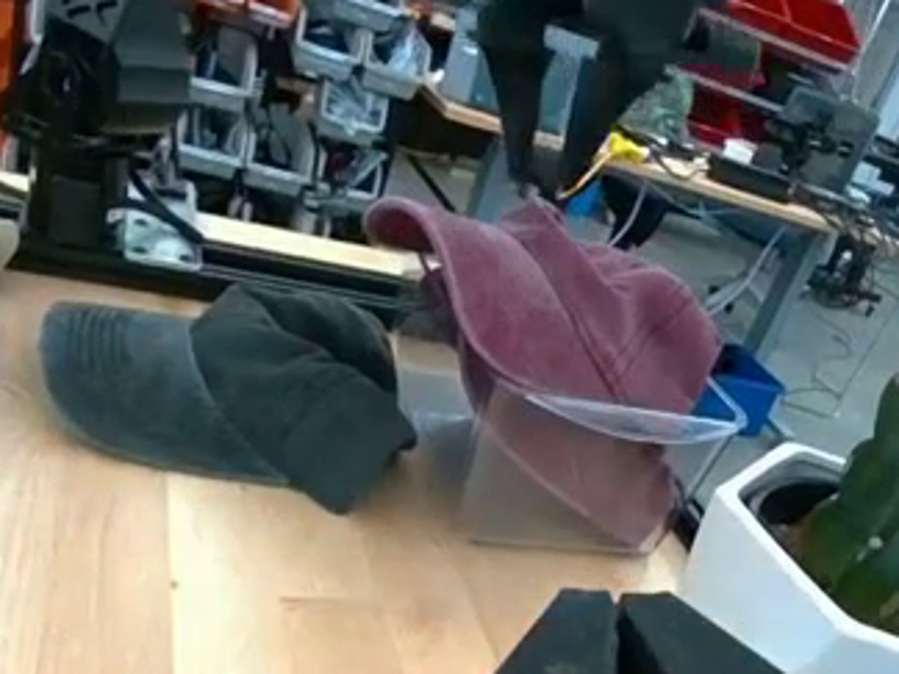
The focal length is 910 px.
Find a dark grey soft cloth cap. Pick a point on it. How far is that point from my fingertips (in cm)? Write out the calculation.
Where the fingertips would meet: pixel (615, 617), depth ≈ 10.9 cm
Dark grey soft cloth cap: pixel (240, 395), depth ≈ 45.9 cm
Ahead = object depth − fingertip depth = 45.9 − 10.9 = 35.0 cm
Right of the fingertips ≈ -15.7 cm
Down from the fingertips ≈ -5.3 cm
Straight-line distance = √(ahead² + right² + down²) = √(35.0² + (-15.7)² + (-5.3)²) = 38.7 cm
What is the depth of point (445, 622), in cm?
41.6
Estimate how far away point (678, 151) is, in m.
2.62
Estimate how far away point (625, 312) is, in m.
0.52
